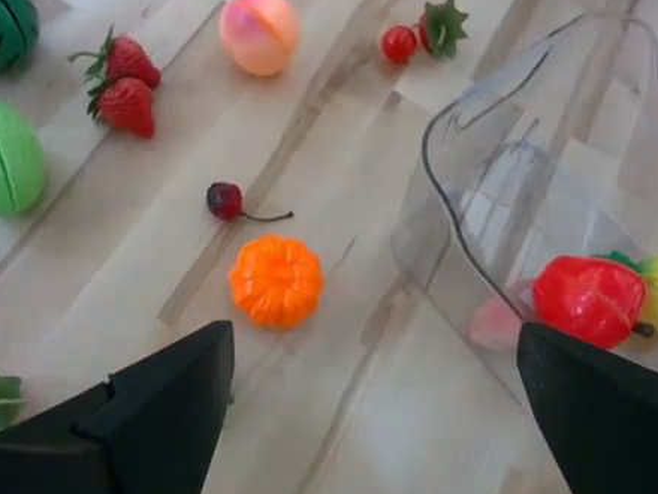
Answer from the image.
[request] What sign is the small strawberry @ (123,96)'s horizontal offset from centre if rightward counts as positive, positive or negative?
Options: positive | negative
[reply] negative
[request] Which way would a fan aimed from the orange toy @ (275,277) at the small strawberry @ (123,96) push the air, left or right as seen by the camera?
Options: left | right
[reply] left
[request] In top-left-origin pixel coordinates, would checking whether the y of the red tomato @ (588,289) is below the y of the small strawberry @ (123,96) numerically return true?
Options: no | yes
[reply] no
